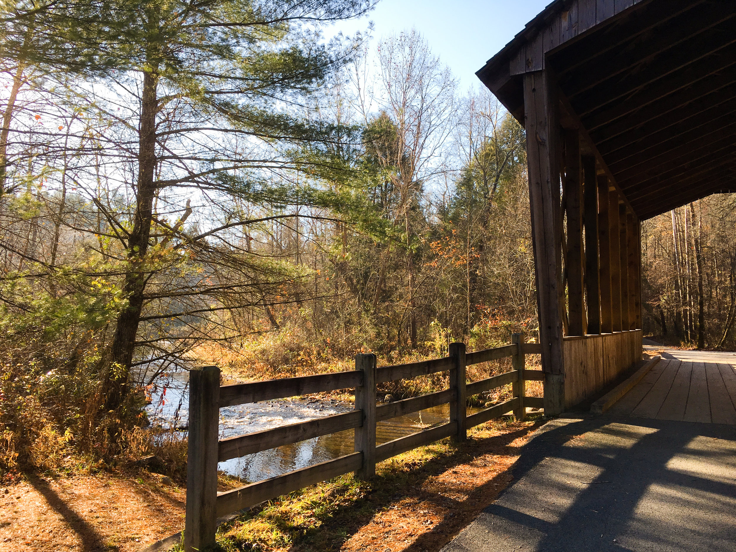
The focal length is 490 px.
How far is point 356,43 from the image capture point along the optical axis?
7375 mm

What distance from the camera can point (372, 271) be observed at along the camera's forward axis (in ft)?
60.0

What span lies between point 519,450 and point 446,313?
12808mm

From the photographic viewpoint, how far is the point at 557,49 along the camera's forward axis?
6.23 meters

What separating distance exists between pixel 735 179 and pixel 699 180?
918mm

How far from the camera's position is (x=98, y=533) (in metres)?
4.56

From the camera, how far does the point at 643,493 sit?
377 cm

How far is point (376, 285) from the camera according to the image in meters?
18.3

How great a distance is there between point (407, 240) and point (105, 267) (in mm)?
9104

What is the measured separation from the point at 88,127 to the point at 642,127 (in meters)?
9.43

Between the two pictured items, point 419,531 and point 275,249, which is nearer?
point 419,531

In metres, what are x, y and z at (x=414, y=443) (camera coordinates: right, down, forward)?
(0.48, 1.71, 5.03)

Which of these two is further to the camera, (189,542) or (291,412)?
(291,412)

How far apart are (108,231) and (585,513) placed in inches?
267

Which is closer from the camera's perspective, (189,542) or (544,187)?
(189,542)

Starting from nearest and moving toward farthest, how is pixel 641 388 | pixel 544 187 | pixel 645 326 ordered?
pixel 544 187 → pixel 641 388 → pixel 645 326

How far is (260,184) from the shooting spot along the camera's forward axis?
7.42 m

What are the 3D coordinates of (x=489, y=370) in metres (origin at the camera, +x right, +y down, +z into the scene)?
(3.16, 2.45, 12.83)

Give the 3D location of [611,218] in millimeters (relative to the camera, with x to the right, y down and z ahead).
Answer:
(5844, -1368, 11797)

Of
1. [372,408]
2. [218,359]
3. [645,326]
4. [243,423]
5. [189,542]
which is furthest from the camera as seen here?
[645,326]

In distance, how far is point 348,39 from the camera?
24.0 ft

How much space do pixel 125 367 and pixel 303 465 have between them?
10.0 ft

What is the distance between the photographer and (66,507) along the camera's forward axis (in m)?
4.97
